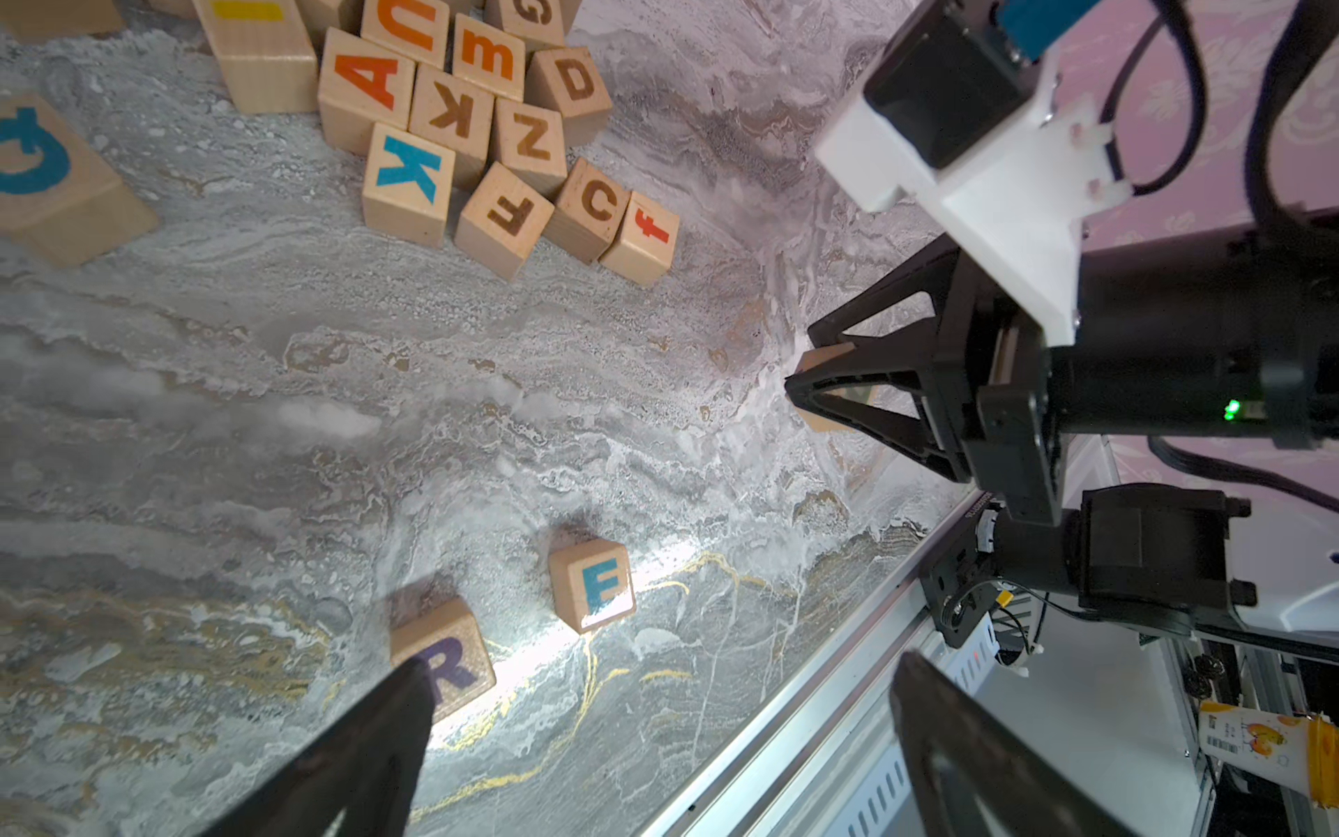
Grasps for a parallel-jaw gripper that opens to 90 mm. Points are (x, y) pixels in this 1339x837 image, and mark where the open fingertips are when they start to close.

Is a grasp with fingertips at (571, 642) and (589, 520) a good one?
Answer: Yes

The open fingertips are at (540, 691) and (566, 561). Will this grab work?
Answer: No

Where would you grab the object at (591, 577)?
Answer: [[522, 603], [639, 562]]

